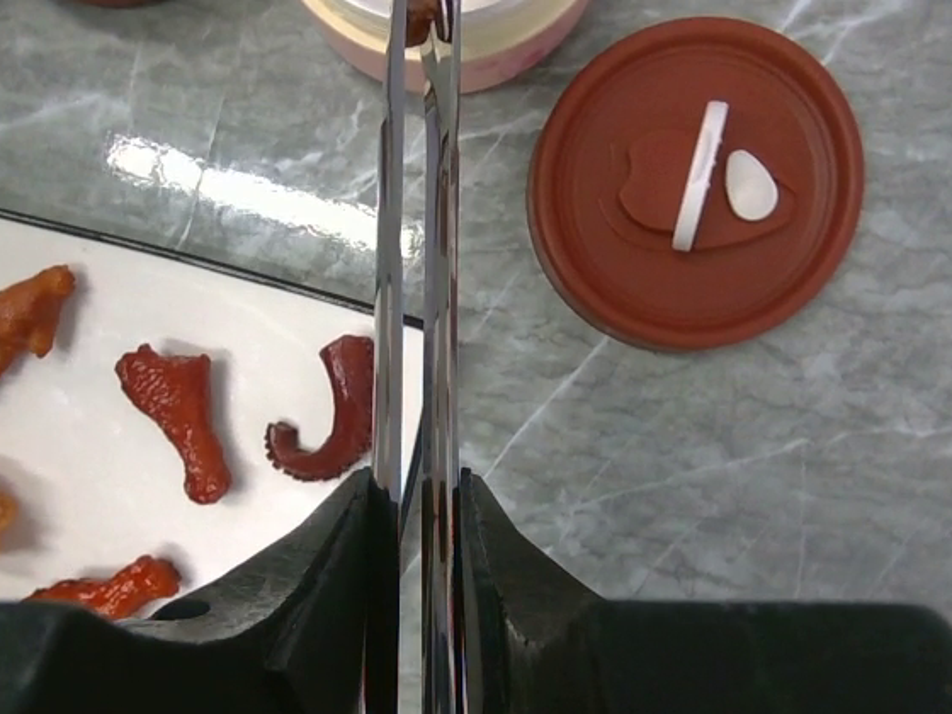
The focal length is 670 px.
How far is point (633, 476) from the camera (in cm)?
26.1
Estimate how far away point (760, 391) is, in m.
0.255
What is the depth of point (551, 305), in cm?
25.7
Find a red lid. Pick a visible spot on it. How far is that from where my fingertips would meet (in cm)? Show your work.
Where the fingertips would meet: pixel (415, 487), depth ≈ 14.9 cm
Red lid: pixel (621, 131), depth ≈ 23.4 cm
Ahead = object depth - fingertip depth = 23.4 - 14.9 = 8.5 cm
Right of the fingertips ≈ 6.9 cm
Down from the fingertips ≈ -11.4 cm
Straight-line distance = √(ahead² + right² + down²) = √(8.5² + 6.9² + (-11.4)²) = 15.8 cm
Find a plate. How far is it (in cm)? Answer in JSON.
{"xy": [92, 471], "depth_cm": 26.5}
